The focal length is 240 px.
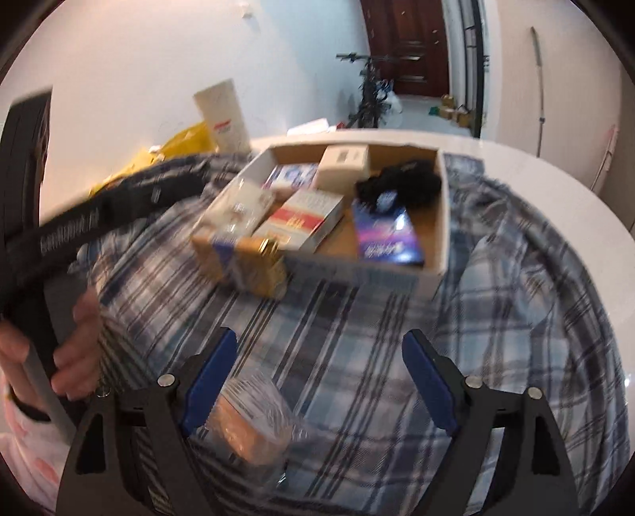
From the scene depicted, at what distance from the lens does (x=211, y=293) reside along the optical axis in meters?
0.223

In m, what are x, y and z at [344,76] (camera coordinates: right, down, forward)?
(0.287, -1.933, 1.937)

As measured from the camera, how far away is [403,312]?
0.175 m

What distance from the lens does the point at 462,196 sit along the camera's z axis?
23.1 centimetres

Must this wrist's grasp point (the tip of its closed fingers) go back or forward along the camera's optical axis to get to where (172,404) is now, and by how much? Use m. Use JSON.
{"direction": "back", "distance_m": 0.071}

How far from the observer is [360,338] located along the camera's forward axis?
0.170 metres

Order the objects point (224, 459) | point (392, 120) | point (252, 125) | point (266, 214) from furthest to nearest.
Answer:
point (392, 120) → point (252, 125) → point (266, 214) → point (224, 459)

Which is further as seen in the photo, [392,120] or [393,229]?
[392,120]

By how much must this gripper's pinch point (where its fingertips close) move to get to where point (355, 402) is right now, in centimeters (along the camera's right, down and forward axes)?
(2.5, 5.4, 1.2)

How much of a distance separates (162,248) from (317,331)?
0.259 metres

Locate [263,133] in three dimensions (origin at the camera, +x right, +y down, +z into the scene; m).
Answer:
(-0.281, -0.699, 1.141)

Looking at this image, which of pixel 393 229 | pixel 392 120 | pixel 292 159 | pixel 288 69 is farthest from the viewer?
pixel 392 120

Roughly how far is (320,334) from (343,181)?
158 millimetres

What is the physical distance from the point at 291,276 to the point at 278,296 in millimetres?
26

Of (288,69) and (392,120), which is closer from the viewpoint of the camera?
(288,69)

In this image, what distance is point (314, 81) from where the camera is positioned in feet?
4.848

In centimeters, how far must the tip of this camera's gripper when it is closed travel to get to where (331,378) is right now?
5.0

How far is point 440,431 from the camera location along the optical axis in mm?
110

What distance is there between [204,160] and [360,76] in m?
3.118

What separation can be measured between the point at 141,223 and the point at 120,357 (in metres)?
0.261

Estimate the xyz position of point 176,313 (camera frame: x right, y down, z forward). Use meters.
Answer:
(-0.141, 0.049, 0.215)

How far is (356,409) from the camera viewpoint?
13.8 cm

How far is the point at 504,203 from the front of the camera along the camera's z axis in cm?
19.4

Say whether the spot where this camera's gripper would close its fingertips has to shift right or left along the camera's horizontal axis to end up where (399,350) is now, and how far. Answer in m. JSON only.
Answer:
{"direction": "right", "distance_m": 0.058}

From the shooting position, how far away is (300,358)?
0.169 meters

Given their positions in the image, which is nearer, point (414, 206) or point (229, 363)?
point (229, 363)

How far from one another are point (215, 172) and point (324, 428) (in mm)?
377
